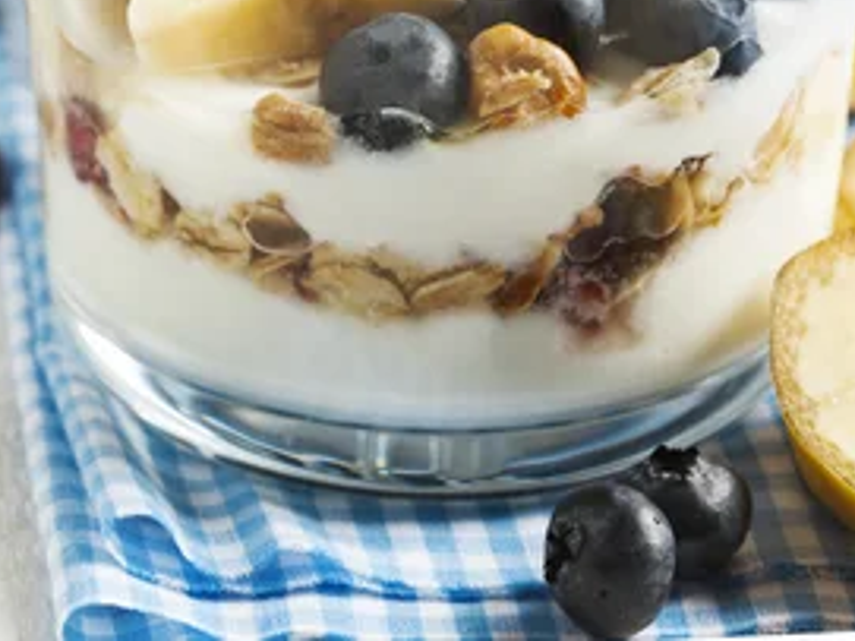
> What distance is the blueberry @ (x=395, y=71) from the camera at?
approx. 40.6 centimeters
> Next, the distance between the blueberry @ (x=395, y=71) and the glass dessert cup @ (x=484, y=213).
approx. 2.0 centimeters
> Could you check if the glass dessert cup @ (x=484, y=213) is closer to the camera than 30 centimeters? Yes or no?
no
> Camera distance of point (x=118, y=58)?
approx. 43.3 centimeters
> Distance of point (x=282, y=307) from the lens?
approx. 43.0 centimeters
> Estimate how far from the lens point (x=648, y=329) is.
approx. 43.1 centimeters
